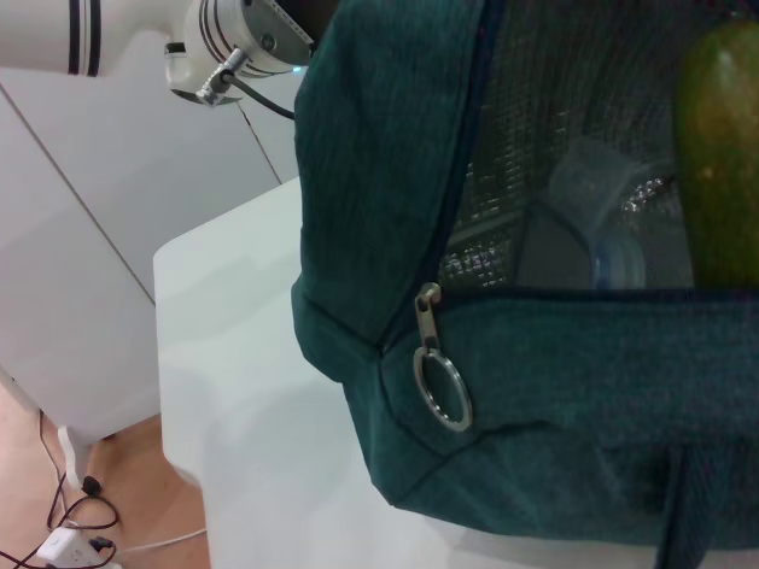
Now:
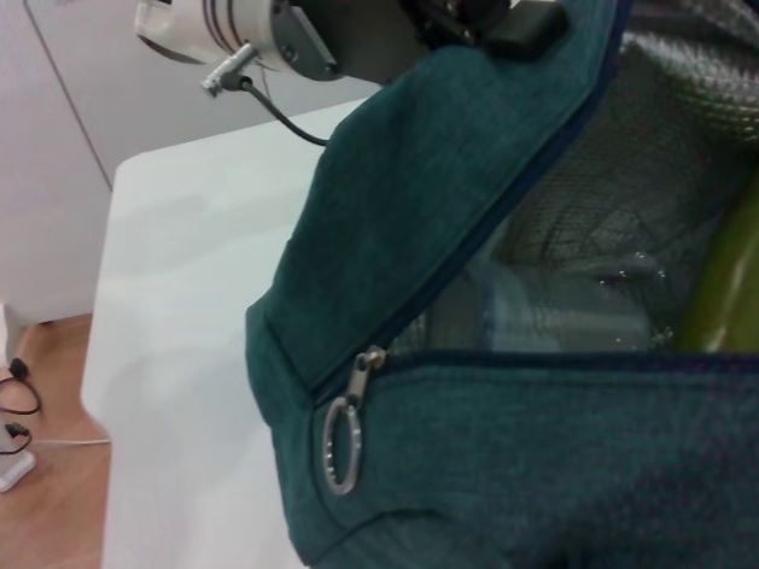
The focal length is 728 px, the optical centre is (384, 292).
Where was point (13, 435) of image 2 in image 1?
[98, 549]
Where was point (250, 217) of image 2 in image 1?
[283, 270]
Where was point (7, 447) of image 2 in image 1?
[94, 561]
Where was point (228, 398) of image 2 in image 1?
[298, 426]
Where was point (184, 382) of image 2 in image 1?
[254, 422]
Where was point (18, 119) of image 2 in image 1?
[51, 248]
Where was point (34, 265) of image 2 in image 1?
[88, 383]
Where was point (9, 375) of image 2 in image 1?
[83, 494]
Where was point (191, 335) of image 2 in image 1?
[251, 381]
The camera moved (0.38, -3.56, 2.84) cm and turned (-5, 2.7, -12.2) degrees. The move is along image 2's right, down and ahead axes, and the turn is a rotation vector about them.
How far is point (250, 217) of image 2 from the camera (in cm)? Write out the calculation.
Match in image 1: (283, 270)
Lens distortion: small
With the camera's turn undone = (283, 270) rotated by (5, -2.7, 12.2) degrees = (261, 181)
Shift in y = 181 - 217 = -36 px
Pixels from centre = 181 - 292 = -111 px
Depth = (focal length * move down - pixels from centre * move ahead) / shift = (728 * (-3.56) - (-111) * 2.84) / (-36) = (-2591.68 - (-315.24)) / (-36) = -2276.44 / (-36) = 63.2 cm
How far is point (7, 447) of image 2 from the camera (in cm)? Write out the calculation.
Match in image 1: (94, 561)
Lens distortion: small
With the camera's turn undone = (94, 561) rotated by (5, -2.7, 12.2) degrees = (17, 426)
Shift in y = 426 - 447 = -21 px
Pixels from centre = 426 - 292 = 134 px
Depth = (focal length * move down - pixels from centre * move ahead) / shift = (728 * (-3.56) - 134 * 2.84) / (-21) = (-2591.68 - 380.56) / (-21) = -2972.24 / (-21) = 141.5 cm
